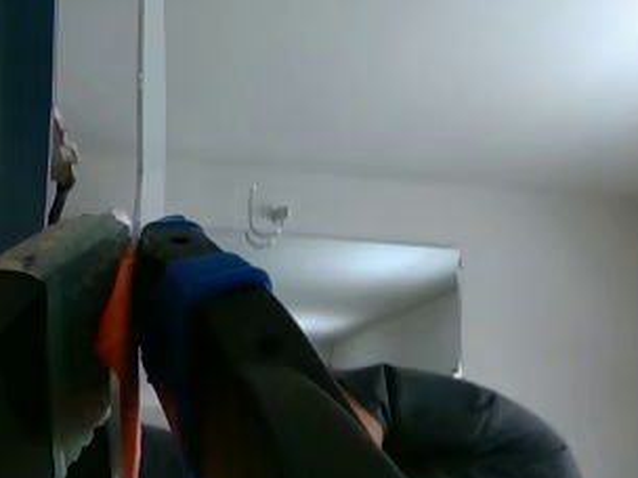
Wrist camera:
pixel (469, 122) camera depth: 88.4 in.
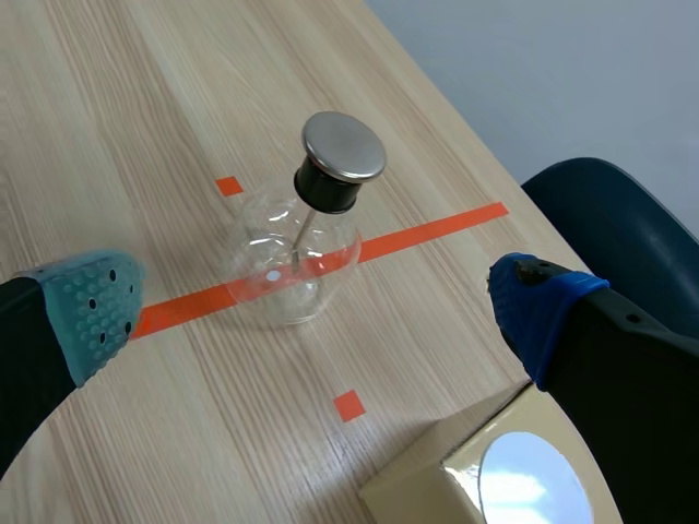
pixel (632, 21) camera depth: 34.6 in.
